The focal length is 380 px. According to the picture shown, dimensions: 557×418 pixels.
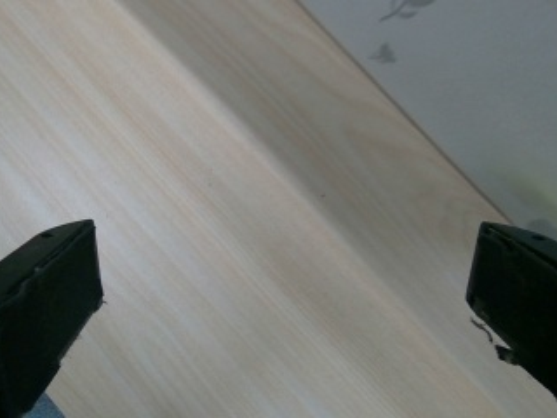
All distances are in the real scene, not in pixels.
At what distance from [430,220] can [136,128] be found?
19.0 cm

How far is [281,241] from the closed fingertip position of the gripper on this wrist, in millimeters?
117

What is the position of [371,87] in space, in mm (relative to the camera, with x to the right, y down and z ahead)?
(58, -76, 243)

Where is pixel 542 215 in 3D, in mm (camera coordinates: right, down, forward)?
(136, 3, 207)

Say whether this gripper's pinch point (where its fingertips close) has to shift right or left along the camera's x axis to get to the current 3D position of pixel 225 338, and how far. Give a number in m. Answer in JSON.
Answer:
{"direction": "left", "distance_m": 0.031}

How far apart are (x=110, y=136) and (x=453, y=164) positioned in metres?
0.21

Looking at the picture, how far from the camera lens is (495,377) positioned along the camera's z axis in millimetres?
227

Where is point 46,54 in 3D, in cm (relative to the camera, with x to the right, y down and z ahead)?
(-15.2, -10.1, 23.5)

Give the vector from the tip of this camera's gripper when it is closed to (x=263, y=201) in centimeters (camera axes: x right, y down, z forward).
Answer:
(-0.9, -1.1, 11.9)

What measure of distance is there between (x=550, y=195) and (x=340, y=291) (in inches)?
4.53

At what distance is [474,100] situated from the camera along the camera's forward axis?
0.18m

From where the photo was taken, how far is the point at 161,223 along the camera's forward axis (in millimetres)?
226

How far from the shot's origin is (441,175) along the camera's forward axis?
0.783 feet

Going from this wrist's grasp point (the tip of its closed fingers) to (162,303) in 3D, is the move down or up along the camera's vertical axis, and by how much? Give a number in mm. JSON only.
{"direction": "down", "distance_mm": 50}

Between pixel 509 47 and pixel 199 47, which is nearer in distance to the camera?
pixel 509 47

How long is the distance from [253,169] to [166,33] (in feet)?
0.35

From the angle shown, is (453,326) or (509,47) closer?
(509,47)

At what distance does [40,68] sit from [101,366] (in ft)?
0.63

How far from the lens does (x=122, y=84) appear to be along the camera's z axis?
235 mm

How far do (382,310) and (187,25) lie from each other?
0.22 meters

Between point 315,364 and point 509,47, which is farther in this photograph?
point 315,364

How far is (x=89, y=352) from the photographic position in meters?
0.21

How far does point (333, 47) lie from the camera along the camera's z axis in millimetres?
245

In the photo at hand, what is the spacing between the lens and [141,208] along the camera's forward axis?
0.23 metres

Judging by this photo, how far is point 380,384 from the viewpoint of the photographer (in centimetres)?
22.3
